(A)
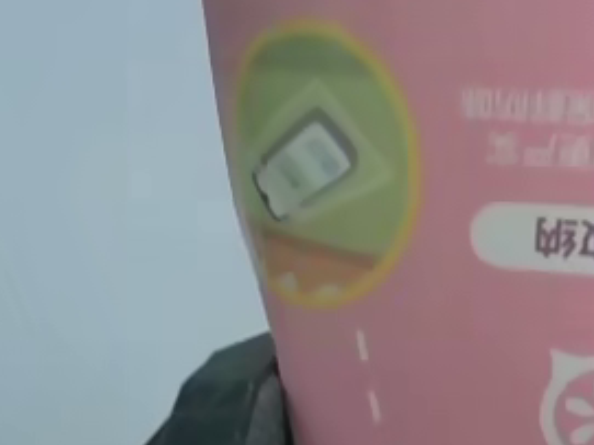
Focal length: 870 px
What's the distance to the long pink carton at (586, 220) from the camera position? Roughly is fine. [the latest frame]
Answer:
The camera is 6 cm from the long pink carton at (586, 220).
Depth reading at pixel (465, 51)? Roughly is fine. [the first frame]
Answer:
6 cm from the camera.
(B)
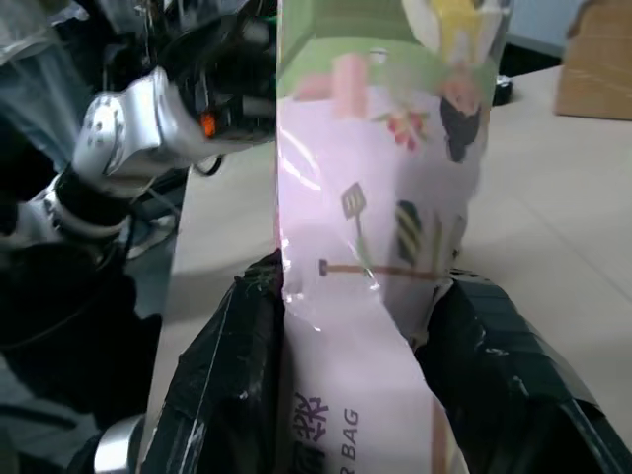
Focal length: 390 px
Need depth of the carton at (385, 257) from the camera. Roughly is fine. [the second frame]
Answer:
About 6 cm.
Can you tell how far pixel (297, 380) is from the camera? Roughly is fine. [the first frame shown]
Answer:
Looks like 8 cm.
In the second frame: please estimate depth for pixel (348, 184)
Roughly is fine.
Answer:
Its depth is about 6 cm.
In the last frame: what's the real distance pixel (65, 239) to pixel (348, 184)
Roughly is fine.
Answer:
I'd say 34 cm.
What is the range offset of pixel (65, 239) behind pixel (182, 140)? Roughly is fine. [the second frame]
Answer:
Roughly 8 cm.
